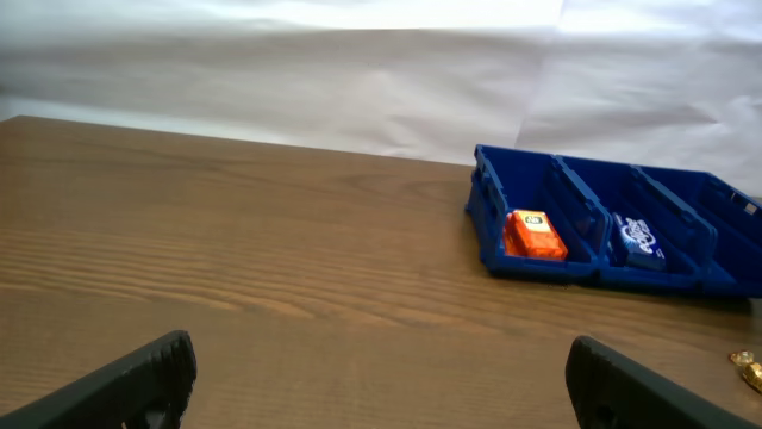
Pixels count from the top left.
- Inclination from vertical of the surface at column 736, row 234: 2°
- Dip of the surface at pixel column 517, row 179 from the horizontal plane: 84°
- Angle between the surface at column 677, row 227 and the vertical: 2°
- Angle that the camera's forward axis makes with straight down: 58°
